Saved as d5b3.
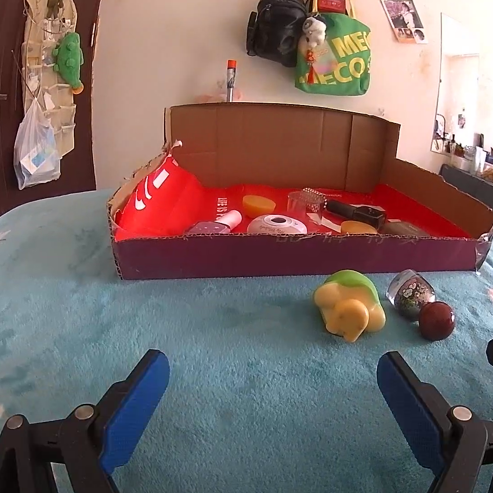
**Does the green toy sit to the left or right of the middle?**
Right

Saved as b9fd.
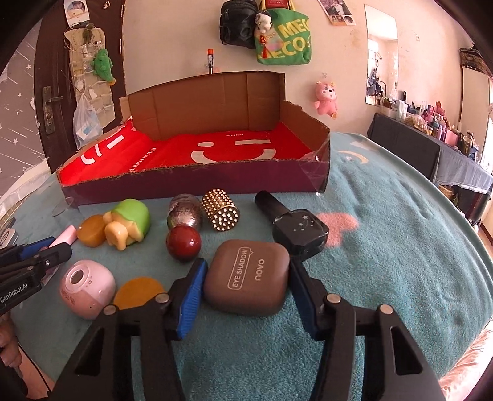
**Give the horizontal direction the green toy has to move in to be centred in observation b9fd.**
Right

